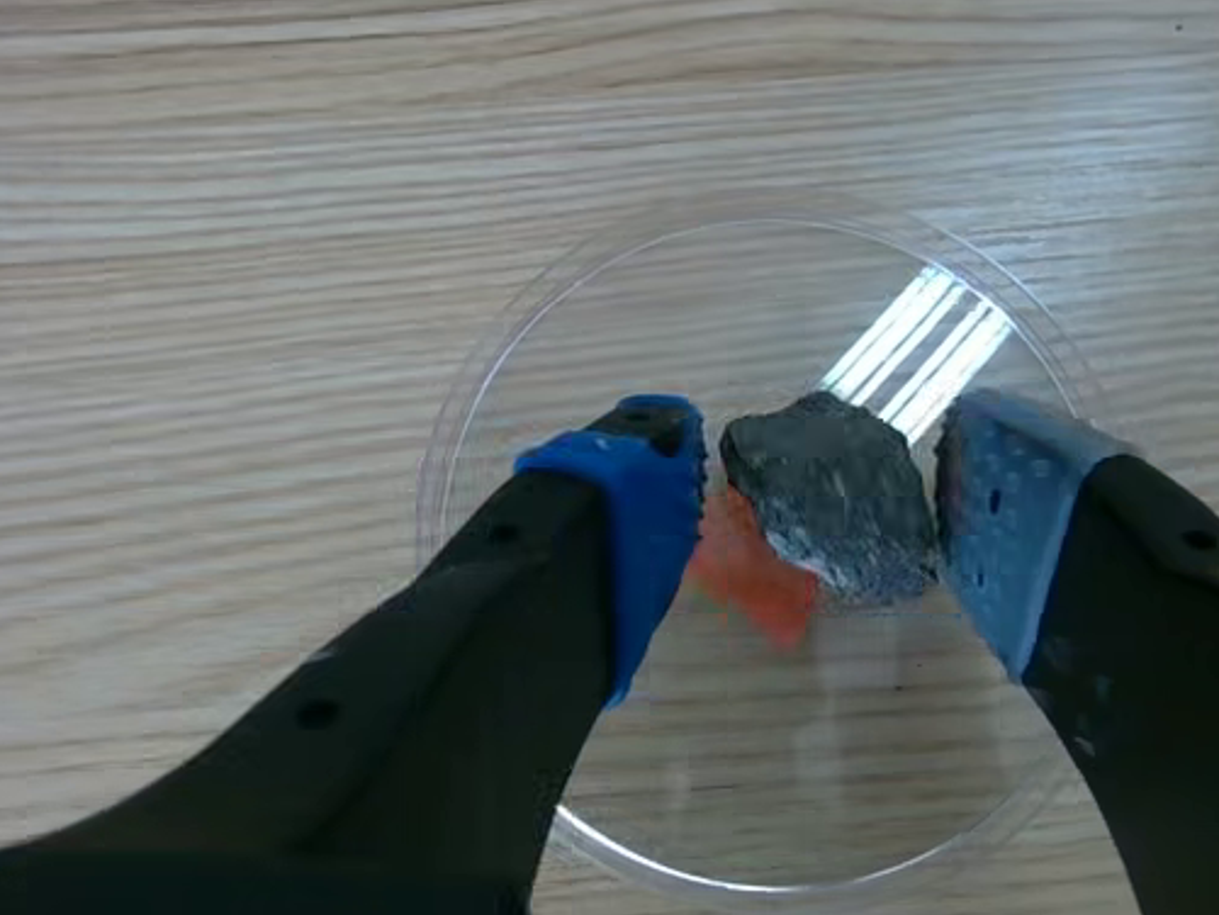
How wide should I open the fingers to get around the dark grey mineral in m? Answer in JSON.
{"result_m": 0.024}
